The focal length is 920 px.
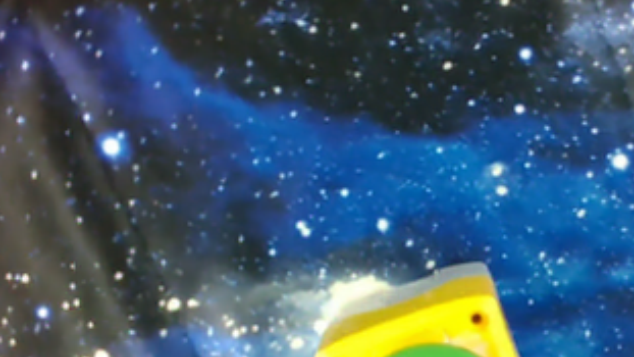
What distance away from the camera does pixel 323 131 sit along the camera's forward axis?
15.26 inches

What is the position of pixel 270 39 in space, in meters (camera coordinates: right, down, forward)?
(-0.018, -0.055, 0.386)

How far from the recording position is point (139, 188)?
1.315ft

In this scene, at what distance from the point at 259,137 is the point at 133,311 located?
0.093 meters

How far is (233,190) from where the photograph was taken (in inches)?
15.57

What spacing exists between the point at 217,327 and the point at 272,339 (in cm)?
2.4

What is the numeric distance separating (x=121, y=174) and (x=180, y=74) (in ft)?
0.160

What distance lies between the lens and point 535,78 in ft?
1.224

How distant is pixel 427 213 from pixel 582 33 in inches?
3.80

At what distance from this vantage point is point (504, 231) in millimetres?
382

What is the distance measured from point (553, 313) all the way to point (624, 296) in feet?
0.103

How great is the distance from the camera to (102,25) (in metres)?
0.395

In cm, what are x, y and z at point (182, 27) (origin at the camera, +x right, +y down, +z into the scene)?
(-5.3, -6.0, 39.1)

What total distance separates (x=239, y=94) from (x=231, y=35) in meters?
0.023

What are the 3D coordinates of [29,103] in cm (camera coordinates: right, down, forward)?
(-11.5, -2.9, 40.2)

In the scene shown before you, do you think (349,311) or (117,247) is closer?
(349,311)

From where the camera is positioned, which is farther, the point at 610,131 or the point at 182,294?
the point at 182,294

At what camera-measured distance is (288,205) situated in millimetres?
393

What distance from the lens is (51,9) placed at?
0.397 metres

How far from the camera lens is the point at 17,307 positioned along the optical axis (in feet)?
1.356
